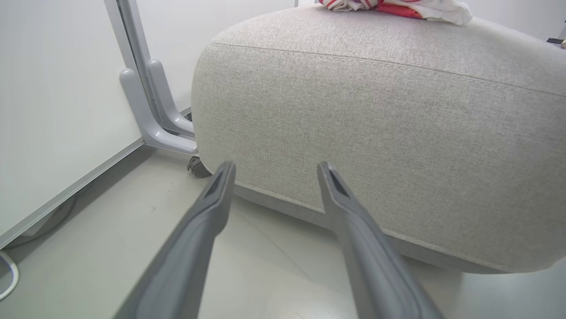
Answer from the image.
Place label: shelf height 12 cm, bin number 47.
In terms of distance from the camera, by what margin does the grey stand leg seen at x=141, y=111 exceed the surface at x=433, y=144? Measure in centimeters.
Roughly 29.6 centimeters.
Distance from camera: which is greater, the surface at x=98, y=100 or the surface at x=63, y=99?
The surface at x=98, y=100.
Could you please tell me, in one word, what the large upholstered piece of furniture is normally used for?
Sitting
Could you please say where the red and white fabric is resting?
On top of the grey upholstered furniture
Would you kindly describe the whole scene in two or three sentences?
A large, rounded piece of furniture covered in light grey fabric stands on a smooth, pale floor, with a bundle of red and white cloth on top. To the left are white panels and a grey metal stand with a caster wheel. Two grey gripper fingers reach into the view from the bottom.
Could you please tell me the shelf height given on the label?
12 cm
